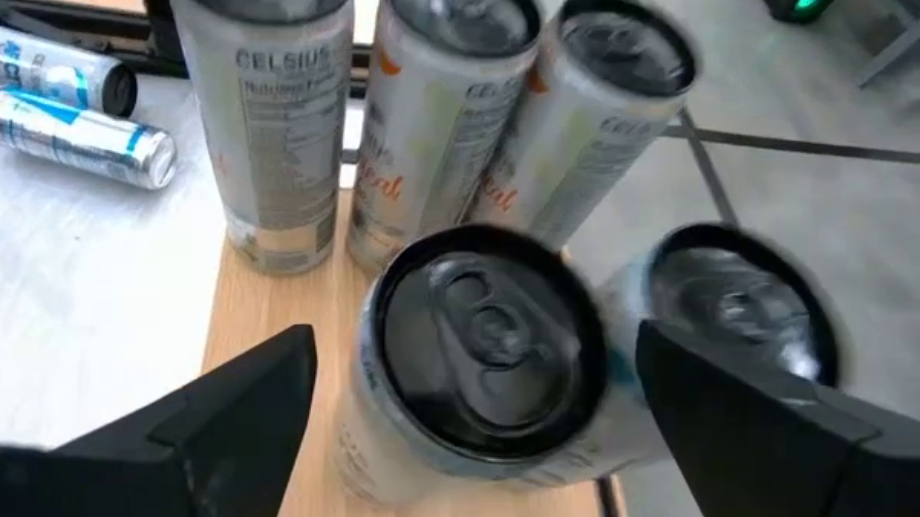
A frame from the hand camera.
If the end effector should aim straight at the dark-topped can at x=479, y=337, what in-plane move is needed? The sideways and vertical offset from the gripper's axis to the dark-topped can at x=479, y=337 is 1 millimetre to the right and 4 millimetres up.
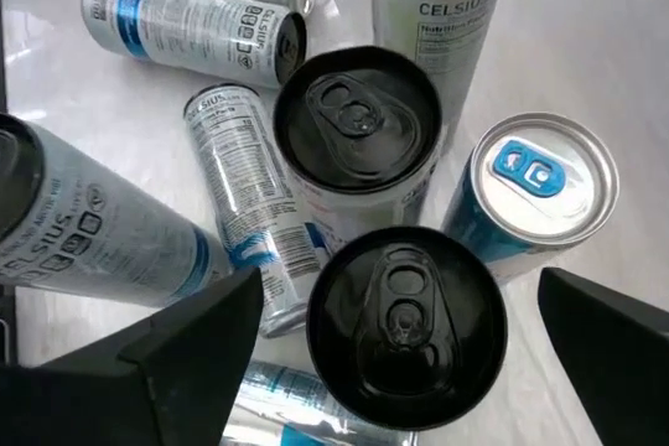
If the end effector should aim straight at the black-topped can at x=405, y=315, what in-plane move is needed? The sideways and vertical offset from the gripper's axis to the black-topped can at x=405, y=315 is 0 millimetres to the right and 7 millimetres down.
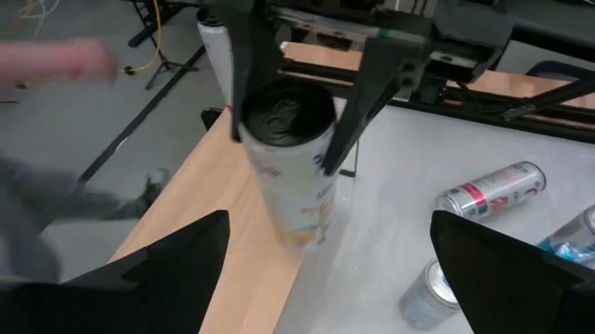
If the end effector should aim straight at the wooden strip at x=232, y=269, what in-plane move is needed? The sideways and vertical offset from the gripper's axis to the wooden strip at x=232, y=269 is 79 millimetres to the left and 145 millimetres down.
